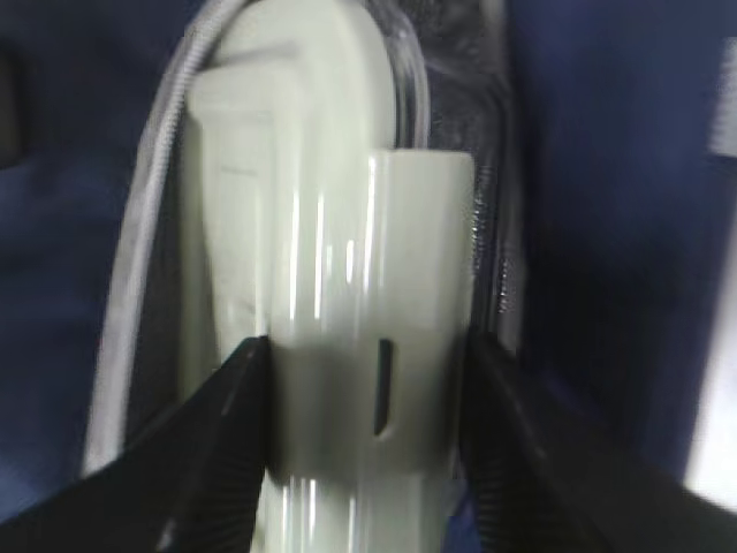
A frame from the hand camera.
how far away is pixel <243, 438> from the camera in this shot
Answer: 3.5 in
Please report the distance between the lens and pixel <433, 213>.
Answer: 3.8 in
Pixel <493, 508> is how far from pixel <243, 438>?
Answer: 1.6 in
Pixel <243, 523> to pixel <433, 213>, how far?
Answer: 2.3 in
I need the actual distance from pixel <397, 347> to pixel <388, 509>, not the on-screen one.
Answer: 1.2 in
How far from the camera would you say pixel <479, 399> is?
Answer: 3.8 in
